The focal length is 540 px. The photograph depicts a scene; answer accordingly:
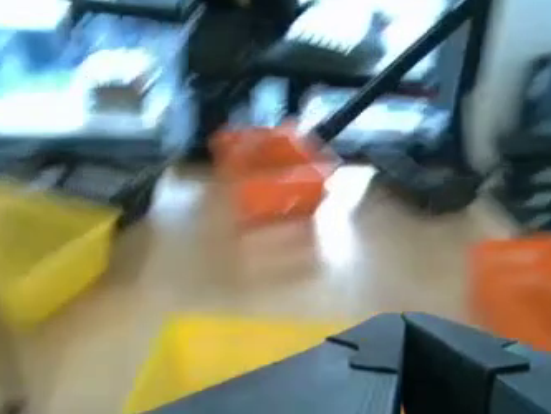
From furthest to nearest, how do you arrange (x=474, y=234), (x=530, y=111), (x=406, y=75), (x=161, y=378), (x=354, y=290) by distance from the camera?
(x=530, y=111), (x=406, y=75), (x=474, y=234), (x=354, y=290), (x=161, y=378)

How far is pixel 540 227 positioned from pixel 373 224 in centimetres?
46.0

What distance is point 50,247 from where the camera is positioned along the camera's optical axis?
0.55 meters

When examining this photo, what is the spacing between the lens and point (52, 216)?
1.766 ft

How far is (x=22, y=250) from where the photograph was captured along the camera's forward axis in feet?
1.82

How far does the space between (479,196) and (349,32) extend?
26.96 inches

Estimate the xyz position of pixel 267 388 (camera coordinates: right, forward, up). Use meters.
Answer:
(-0.001, 0.057, -0.020)

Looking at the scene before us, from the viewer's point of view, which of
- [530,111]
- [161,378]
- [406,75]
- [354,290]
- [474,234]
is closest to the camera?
[161,378]

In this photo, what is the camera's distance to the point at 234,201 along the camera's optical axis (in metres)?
0.70

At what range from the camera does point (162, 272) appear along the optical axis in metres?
0.55

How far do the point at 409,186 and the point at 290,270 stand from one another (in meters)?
0.22

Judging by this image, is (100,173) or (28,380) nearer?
(28,380)

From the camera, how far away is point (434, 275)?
0.56m

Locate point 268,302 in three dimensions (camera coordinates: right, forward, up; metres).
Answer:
(-0.005, 0.504, -0.090)

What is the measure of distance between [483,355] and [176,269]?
1.649 ft

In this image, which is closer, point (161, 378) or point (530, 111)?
point (161, 378)

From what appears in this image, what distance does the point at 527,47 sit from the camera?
359.5 cm

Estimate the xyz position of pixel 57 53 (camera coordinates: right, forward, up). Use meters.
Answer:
(-1.114, 3.017, 0.787)

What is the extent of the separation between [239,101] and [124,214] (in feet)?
0.90

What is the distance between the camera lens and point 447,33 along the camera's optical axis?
0.77m

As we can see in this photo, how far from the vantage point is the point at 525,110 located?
3761mm

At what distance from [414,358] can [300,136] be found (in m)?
0.69

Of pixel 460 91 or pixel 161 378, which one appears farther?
pixel 460 91
